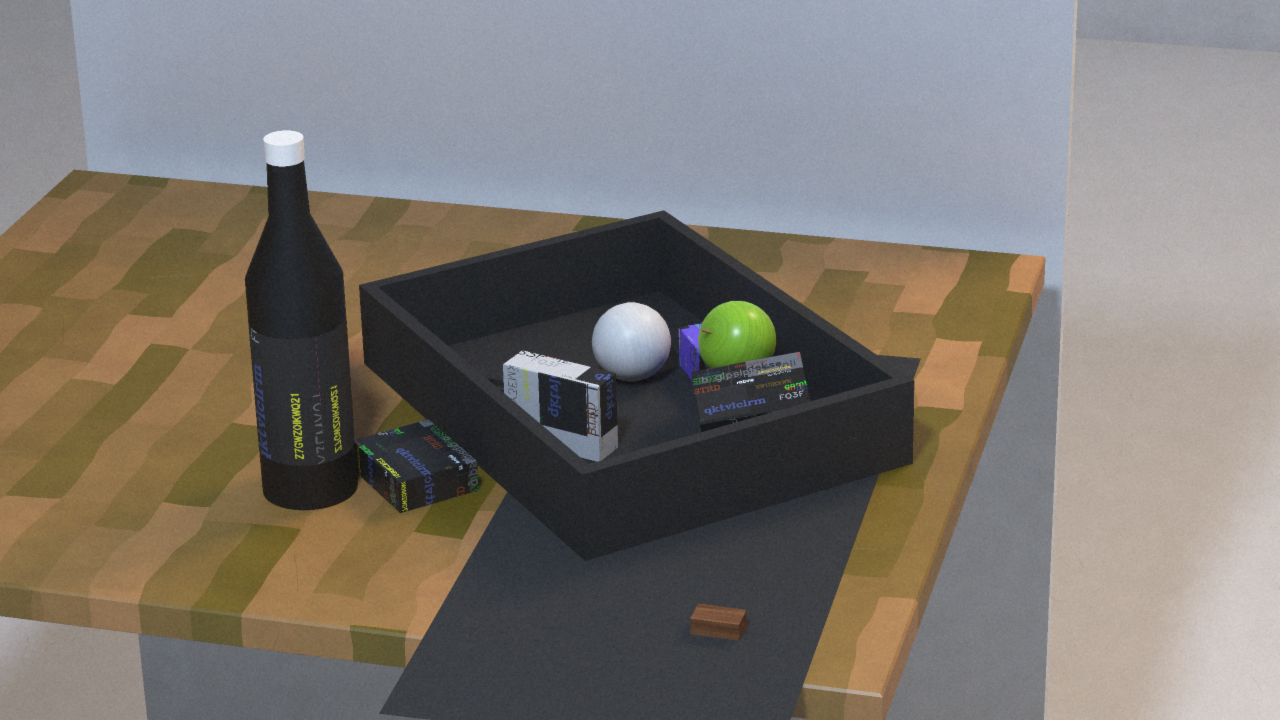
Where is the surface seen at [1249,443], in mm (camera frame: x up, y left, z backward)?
(-113, -821, -4201)

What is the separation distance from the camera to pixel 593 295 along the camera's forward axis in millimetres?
2770

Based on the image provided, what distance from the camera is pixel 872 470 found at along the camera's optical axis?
2.488m

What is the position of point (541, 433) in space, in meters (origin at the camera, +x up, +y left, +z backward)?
(-0.057, 0.076, -2.406)

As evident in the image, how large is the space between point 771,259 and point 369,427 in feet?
1.548

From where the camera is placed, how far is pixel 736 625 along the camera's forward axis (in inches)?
89.11

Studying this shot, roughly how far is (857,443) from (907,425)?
0.156 feet

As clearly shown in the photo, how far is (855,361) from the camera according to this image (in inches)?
99.41

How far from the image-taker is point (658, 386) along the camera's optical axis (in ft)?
8.642

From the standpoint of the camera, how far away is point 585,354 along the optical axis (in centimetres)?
269.2

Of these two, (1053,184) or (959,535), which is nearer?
(1053,184)

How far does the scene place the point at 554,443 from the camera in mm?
2390

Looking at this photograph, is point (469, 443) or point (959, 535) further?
point (959, 535)

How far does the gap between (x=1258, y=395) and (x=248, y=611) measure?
7.600 feet

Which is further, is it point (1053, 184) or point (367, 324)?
point (1053, 184)

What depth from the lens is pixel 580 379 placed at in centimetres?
249.5

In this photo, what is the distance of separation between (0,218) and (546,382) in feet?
8.707
